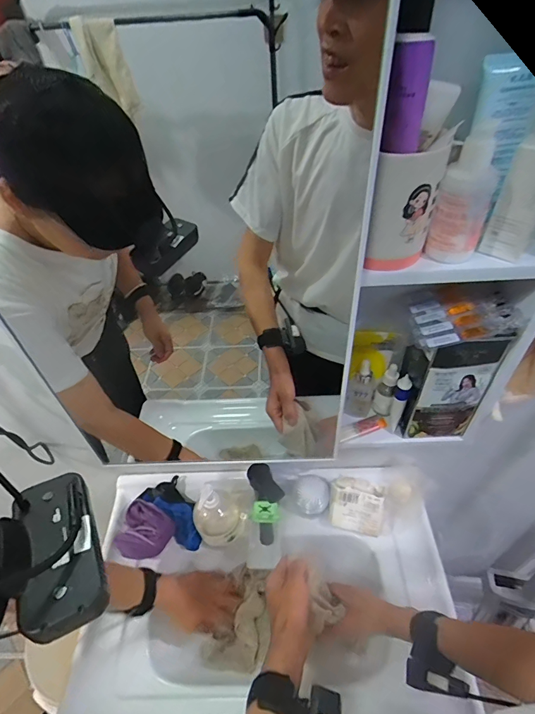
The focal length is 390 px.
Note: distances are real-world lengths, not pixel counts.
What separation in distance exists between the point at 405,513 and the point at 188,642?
17.35 inches

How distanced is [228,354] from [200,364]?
16.5 centimetres

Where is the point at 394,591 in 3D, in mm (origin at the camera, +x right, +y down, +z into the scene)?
(217, 400, 671)

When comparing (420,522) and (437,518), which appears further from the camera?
(437,518)

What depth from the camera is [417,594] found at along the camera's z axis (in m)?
0.660

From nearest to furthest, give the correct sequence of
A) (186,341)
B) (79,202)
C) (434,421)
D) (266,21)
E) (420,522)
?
(79,202) < (434,421) < (420,522) < (266,21) < (186,341)

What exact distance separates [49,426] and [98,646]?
0.365m

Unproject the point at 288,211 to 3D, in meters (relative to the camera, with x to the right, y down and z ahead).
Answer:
(0.038, -0.270, 0.731)

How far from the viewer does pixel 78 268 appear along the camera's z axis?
0.699 meters

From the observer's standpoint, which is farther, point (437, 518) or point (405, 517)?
point (437, 518)

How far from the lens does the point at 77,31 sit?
59.86 inches

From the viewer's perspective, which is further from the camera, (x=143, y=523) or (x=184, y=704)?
(x=143, y=523)

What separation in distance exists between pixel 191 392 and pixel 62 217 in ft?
5.038

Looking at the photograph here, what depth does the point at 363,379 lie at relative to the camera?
55.1 centimetres

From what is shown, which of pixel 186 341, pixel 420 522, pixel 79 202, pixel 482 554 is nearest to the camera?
pixel 79 202

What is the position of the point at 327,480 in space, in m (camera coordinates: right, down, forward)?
(0.117, 0.241, 0.768)

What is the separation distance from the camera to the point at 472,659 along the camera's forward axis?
467 millimetres

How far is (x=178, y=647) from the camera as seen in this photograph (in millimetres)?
657

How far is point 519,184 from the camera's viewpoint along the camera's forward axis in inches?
12.42

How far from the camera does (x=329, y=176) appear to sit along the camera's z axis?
2.141 feet

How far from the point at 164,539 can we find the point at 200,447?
21.6cm

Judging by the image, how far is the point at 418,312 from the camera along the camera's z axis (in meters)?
0.444

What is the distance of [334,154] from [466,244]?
36.6cm
